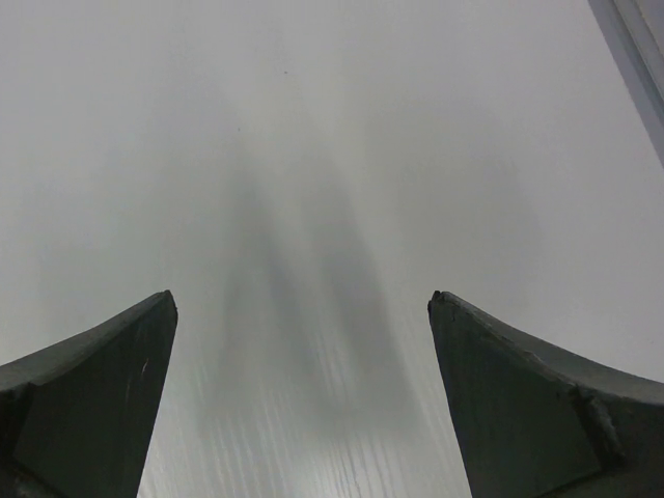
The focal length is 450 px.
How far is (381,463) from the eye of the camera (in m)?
0.190

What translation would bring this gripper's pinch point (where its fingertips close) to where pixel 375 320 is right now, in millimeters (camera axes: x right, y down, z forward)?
(29, 14, 53)

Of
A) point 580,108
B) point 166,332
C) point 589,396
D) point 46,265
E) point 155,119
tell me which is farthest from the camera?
point 580,108

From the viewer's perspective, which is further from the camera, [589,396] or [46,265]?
[46,265]

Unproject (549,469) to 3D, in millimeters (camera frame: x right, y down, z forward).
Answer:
(38, 38, 79)

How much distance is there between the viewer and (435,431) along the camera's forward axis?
0.195 metres

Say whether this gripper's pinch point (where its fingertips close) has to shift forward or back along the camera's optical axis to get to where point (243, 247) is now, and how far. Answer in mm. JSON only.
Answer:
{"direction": "forward", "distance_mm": 51}

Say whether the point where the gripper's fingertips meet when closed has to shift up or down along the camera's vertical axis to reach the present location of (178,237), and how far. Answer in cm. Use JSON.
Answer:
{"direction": "up", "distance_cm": 2.3}

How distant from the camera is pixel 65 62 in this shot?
0.674 ft

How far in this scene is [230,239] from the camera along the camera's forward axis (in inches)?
7.87

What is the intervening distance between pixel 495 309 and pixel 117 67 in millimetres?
212

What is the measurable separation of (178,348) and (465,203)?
14.7 centimetres

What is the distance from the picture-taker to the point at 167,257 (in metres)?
0.194

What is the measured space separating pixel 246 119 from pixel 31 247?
111 millimetres

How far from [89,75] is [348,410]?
7.68 inches

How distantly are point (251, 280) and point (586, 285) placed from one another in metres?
0.158

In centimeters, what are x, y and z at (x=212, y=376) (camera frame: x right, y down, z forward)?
(-5.1, 5.4, 18.7)

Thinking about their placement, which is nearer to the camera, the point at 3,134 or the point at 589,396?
the point at 589,396

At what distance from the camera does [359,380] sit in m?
0.195

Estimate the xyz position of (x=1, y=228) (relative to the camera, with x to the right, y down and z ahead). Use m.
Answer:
(-0.144, -0.009, 0.186)

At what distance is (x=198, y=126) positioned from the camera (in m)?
0.208

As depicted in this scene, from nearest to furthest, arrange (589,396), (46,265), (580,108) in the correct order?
(589,396), (46,265), (580,108)

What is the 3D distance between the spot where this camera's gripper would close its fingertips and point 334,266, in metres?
0.057

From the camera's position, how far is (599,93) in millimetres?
243

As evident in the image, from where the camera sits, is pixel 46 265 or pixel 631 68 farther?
pixel 631 68

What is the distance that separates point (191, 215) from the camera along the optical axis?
0.199 metres

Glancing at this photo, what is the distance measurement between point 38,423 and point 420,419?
0.158 m
